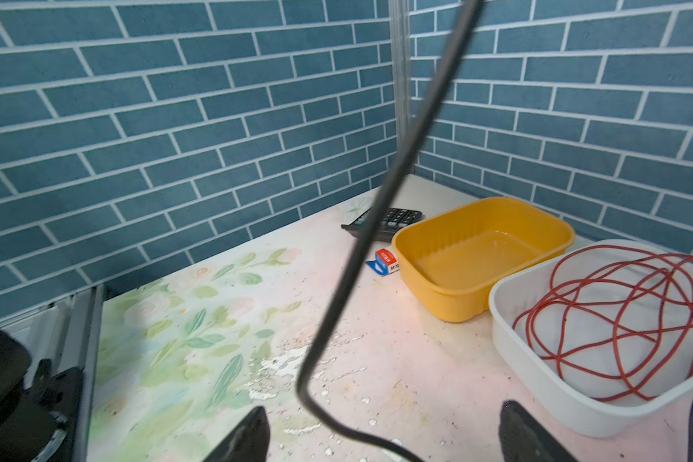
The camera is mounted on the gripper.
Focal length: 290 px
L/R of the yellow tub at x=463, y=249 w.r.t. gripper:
right
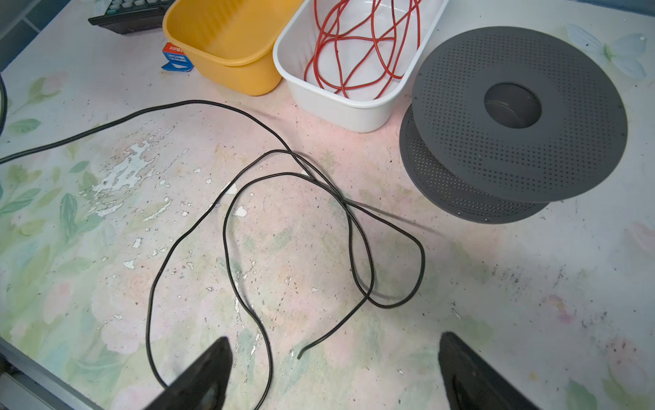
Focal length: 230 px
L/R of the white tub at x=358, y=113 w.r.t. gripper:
right
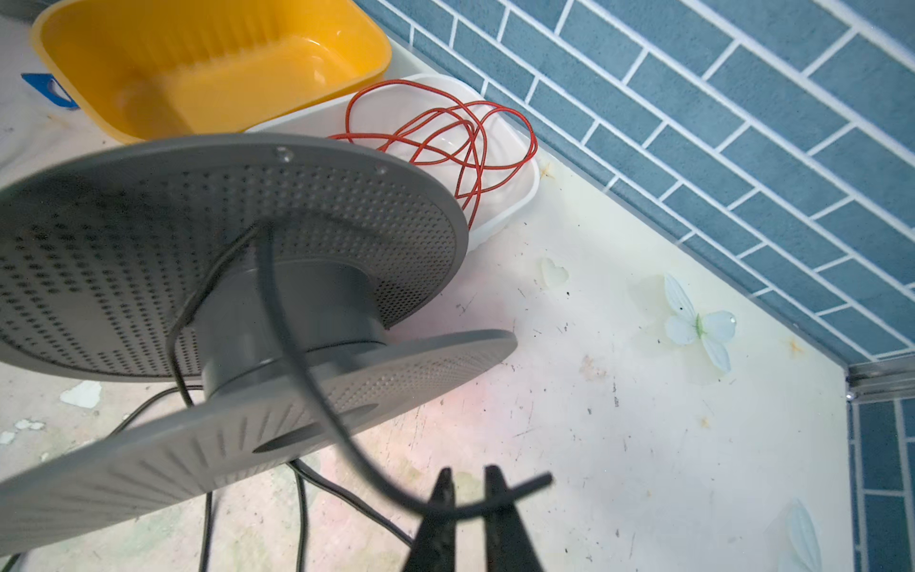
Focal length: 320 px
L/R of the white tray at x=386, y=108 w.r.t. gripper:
left
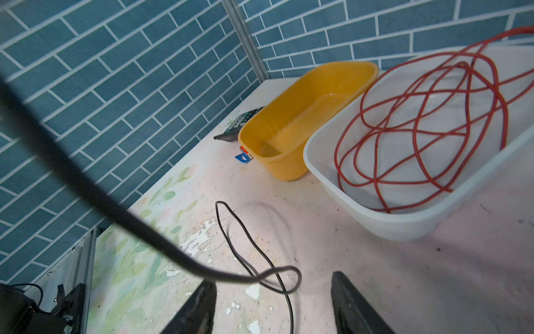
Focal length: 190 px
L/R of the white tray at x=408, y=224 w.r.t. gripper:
right
